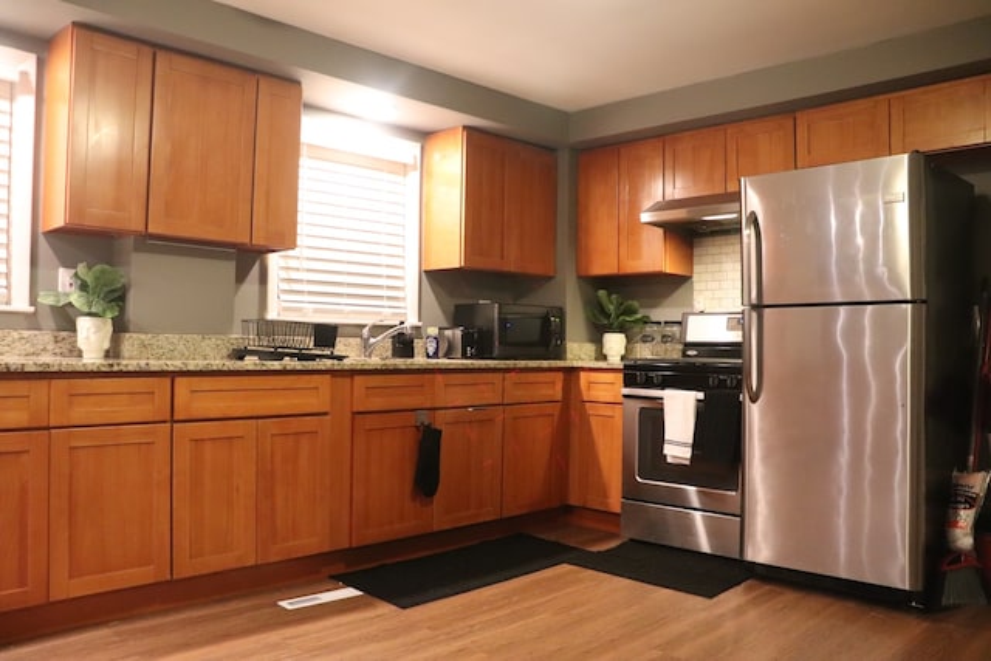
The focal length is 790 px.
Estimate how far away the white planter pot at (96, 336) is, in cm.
322.3
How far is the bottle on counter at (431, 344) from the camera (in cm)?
456.6
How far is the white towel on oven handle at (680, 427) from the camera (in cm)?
386.1
